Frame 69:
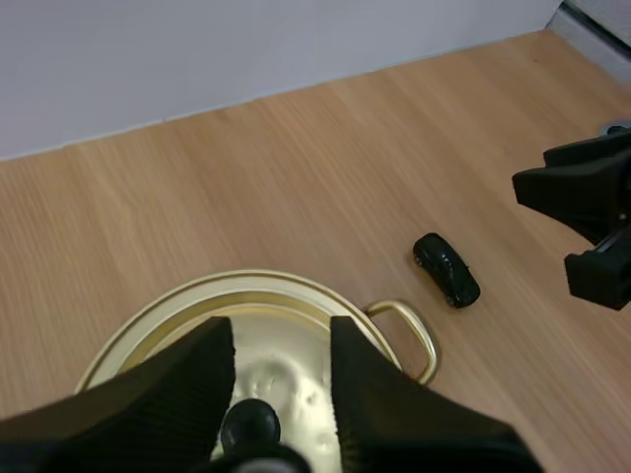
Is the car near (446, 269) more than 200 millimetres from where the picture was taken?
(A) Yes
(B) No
A
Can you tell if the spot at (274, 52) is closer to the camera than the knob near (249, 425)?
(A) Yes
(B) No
B
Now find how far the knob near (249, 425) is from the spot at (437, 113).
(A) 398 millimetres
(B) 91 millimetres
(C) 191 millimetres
A
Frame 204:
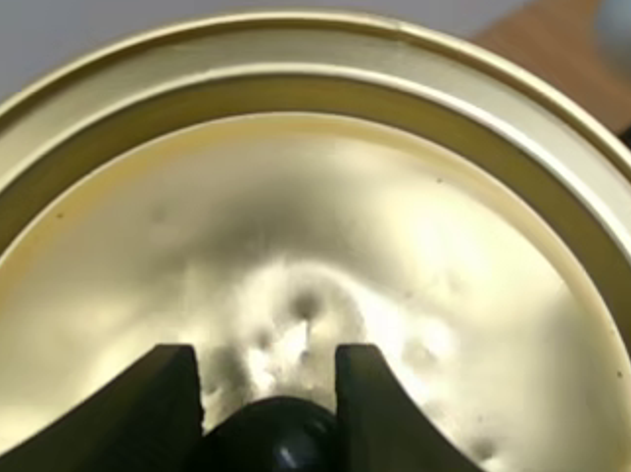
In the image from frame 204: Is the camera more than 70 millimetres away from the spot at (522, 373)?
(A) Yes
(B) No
A
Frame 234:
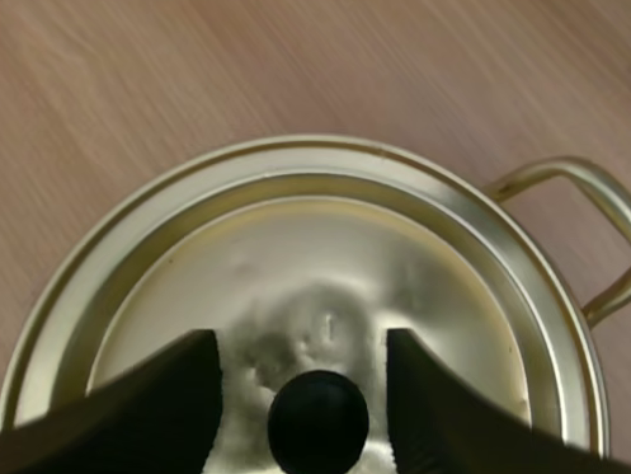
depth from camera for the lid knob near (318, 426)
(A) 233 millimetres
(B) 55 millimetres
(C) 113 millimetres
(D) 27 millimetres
C
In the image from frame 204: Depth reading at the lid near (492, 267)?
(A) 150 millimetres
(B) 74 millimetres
A
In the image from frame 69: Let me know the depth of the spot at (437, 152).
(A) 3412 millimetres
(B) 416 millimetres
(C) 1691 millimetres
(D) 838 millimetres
B
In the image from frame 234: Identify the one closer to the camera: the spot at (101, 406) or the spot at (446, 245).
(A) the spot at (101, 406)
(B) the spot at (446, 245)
A
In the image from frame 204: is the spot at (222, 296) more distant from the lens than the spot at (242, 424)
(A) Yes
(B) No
A
